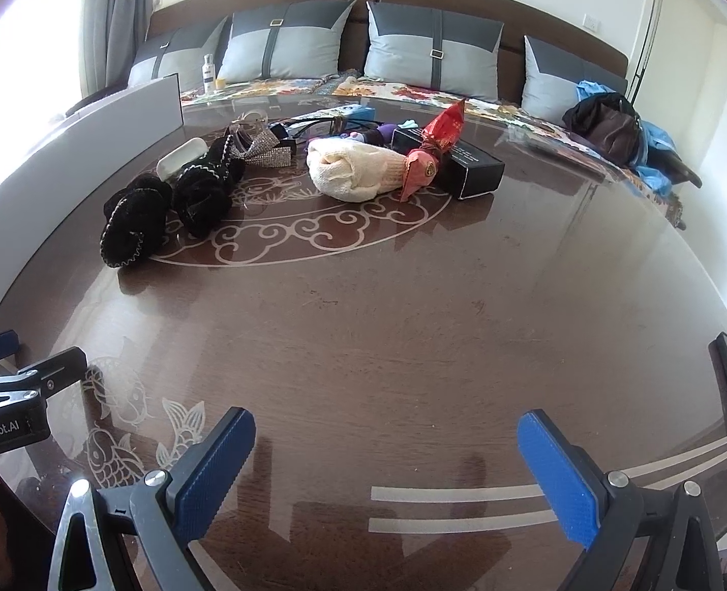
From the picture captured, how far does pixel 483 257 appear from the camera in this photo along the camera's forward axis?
0.208m

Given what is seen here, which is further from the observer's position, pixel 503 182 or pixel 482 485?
pixel 503 182

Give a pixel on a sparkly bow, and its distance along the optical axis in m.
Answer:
[259,148], 0.263 m

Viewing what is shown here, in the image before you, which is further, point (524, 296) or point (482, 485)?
point (524, 296)

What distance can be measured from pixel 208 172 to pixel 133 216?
62mm

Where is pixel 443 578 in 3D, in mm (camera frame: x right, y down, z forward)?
(29, 108, 80)

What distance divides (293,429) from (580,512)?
0.112 metres

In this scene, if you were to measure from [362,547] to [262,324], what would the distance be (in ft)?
0.382

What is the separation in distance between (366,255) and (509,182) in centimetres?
21.8

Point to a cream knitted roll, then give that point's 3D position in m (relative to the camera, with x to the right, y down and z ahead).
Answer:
(349, 170), at (-0.011, -0.086, 0.203)

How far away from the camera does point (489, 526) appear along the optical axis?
9.5 cm

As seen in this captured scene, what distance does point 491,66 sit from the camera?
3.208ft

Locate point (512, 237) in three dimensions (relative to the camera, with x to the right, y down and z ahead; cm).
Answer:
(11.9, -4.9, 23.0)

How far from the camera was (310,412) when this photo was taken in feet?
0.420

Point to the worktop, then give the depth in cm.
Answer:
(430,327), 16.4 cm

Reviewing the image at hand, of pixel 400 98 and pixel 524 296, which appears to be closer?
pixel 524 296

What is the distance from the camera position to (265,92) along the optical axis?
0.846 m

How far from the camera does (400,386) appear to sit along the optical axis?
0.457 ft

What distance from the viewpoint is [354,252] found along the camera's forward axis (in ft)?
0.659

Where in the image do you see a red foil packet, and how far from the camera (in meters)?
(430,148), 0.233 meters

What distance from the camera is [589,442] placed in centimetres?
11.8

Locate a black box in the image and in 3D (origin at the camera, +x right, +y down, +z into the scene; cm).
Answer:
(470, 167), at (8.6, -10.8, 23.5)
